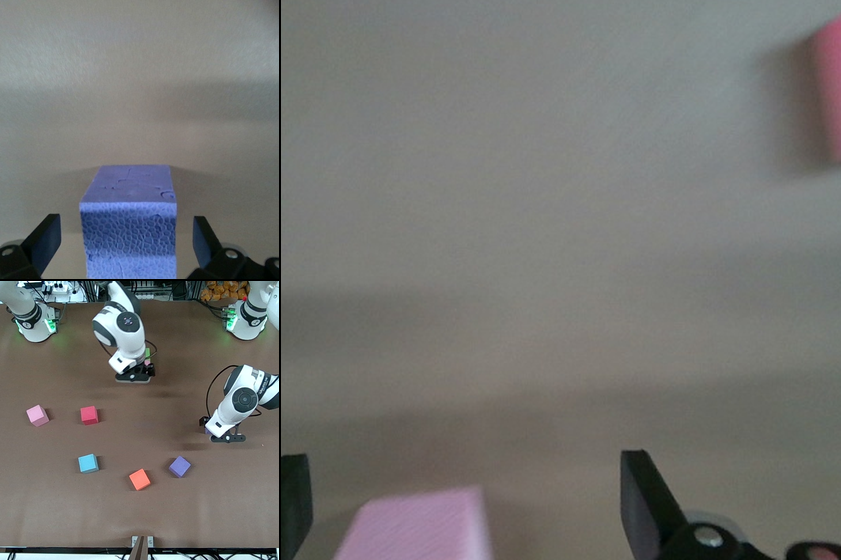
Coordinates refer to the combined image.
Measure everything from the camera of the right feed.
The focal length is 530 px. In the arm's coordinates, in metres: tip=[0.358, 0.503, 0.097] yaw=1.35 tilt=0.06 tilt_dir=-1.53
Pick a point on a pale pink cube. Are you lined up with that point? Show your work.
Pale pink cube: pixel (414, 539)
Where the gripper would land: (491, 364)
Gap right in the picture ≈ -0.028 m
Gap up in the picture ≈ -0.058 m
Picture right, in the arm's axes = (cos(yaw), sin(yaw)) = (cos(1.35), sin(1.35)) = (0.219, 0.976)
Picture up, in the arm's axes = (-sin(yaw), cos(yaw)) = (-0.976, 0.219)
Move = gap right × picture right + gap up × picture up = -0.028 × (0.219, 0.976) + (-0.058) × (-0.976, 0.219) = (0.050, -0.040) m
New position = tip + move = (0.358, 0.503) + (0.050, -0.040) = (0.408, 0.463) m
Distance to move = √(0.050² + (-0.040)²) = 0.064 m
Lined up (within 0.02 m)? 0.064 ≥ 0.02, so no
